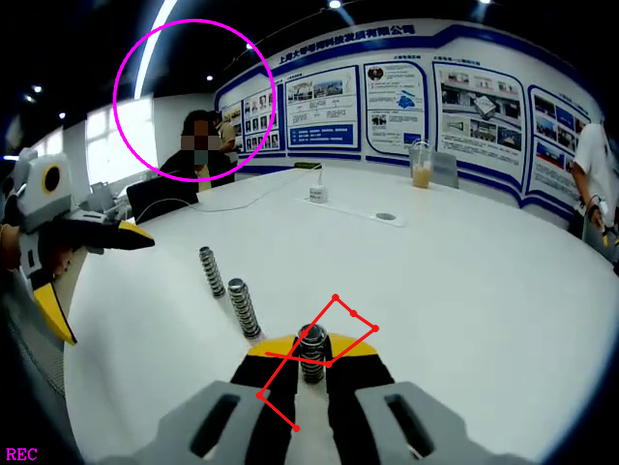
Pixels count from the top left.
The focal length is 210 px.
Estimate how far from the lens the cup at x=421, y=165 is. The camera is 63 centimetres from the cup at x=421, y=165.
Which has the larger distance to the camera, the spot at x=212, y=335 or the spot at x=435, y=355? The spot at x=212, y=335, I'd say.
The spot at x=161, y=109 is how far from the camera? 279 centimetres from the camera.
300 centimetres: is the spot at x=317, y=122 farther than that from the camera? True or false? false
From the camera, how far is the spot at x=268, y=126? Looks like 289 centimetres.
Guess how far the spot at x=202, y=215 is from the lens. Somewhere near 46 centimetres.
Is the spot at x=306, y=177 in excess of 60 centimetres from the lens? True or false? true
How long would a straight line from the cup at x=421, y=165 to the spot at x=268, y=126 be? I'd say 296 centimetres.
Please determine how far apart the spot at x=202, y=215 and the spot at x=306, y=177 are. Roughly 48 centimetres in a straight line.
